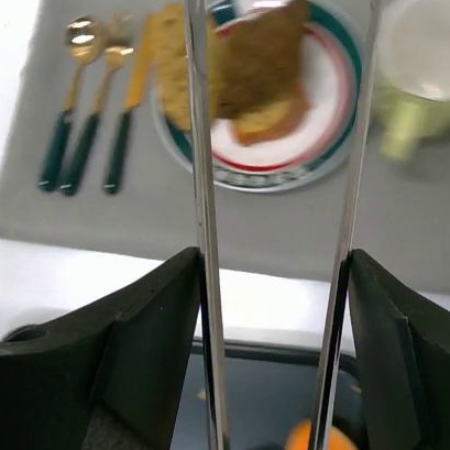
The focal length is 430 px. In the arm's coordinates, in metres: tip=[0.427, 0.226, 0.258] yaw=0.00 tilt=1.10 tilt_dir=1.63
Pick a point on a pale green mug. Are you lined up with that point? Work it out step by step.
Pale green mug: pixel (437, 47)
Spot straight below the gripper: (318, 285)
Gap right in the image ≈ 0.098 m
Gap up in the image ≈ 0.172 m
Image right, in the arm's axes = (cos(yaw), sin(yaw)) = (cos(0.00), sin(0.00)) = (1.000, 0.000)
Image up, in the arm's axes = (-sin(yaw), cos(yaw)) = (0.000, 1.000)
Move = gap right × image right + gap up × image up = 0.098 × (1.000, 0.000) + 0.172 × (0.000, 1.000) = (0.098, 0.172) m
New position = tip + move = (0.427, 0.226) + (0.098, 0.172) = (0.525, 0.398) m
Length of the move = √(0.098² + 0.172²) = 0.198 m
Lined up (within 0.02 m)? 0.198 ≥ 0.02, so no
